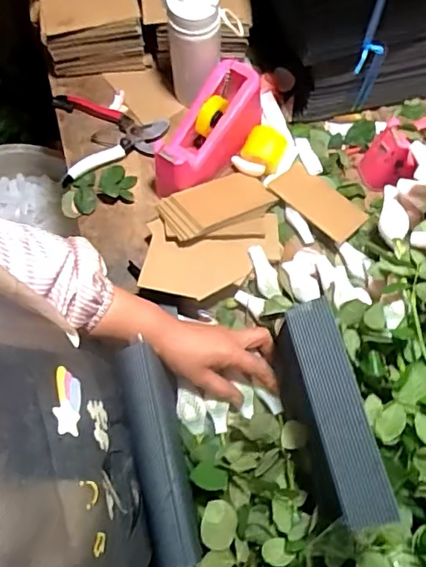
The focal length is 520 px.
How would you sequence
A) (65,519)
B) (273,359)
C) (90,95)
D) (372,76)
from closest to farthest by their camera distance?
(65,519) < (273,359) < (372,76) < (90,95)

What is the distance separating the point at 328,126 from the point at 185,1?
283 mm

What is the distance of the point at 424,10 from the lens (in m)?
0.643

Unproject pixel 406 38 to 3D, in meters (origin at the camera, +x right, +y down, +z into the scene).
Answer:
(0.262, -0.333, 0.689)

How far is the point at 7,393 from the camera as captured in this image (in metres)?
0.310

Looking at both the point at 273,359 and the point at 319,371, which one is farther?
the point at 273,359

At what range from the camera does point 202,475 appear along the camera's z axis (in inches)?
23.12

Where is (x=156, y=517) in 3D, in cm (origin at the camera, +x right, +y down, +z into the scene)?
(-5.2, 21.7, 49.1)

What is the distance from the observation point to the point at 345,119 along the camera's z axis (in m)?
0.827

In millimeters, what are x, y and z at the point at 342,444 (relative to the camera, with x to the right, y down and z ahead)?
(120, 148, 479)

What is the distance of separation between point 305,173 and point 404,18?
0.241 metres

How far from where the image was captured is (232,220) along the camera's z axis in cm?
72.2

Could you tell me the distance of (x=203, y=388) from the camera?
2.031 feet

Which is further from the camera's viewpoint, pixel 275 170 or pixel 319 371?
pixel 275 170

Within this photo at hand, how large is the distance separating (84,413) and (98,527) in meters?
0.073

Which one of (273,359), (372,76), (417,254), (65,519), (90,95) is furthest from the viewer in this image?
(90,95)

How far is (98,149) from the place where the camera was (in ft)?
2.682

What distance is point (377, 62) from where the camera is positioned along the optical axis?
0.713m

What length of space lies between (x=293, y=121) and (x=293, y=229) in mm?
184

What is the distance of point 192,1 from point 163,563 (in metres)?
0.658

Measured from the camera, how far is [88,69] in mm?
858

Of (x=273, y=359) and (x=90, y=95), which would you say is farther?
(x=90, y=95)

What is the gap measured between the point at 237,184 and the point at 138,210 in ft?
0.499
